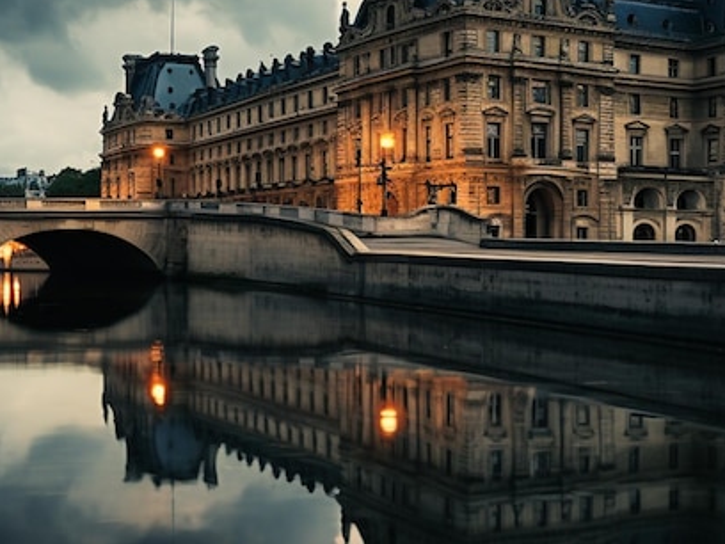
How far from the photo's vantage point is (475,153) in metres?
75.8

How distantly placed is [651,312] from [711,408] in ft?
36.6

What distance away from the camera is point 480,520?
52.9 feet

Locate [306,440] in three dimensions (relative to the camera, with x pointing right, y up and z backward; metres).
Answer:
(-1.03, -3.08, -21.66)

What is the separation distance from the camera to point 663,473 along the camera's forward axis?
18791 mm

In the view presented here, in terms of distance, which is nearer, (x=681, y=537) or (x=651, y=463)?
(x=681, y=537)

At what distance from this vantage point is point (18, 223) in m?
73.1

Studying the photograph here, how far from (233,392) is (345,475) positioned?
942 centimetres

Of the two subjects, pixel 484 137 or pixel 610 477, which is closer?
pixel 610 477

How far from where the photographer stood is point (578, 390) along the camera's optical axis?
88.5ft

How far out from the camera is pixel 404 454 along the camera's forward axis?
2027 centimetres

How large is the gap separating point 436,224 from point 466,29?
1609 cm

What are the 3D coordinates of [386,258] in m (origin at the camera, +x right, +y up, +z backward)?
(1.04, 0.59, -51.89)

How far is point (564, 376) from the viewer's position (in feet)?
96.1

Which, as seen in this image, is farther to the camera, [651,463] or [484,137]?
[484,137]

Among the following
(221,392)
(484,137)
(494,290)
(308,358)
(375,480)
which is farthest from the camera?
(484,137)

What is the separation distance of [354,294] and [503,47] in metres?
28.9

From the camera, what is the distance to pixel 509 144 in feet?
256

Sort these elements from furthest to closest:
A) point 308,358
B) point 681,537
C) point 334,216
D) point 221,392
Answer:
point 334,216, point 308,358, point 221,392, point 681,537

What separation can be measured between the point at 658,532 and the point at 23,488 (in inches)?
359

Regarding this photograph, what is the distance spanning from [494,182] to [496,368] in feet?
156

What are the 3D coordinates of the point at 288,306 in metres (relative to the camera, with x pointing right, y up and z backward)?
(-3.28, -1.54, -52.41)

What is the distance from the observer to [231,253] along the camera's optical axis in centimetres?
6979
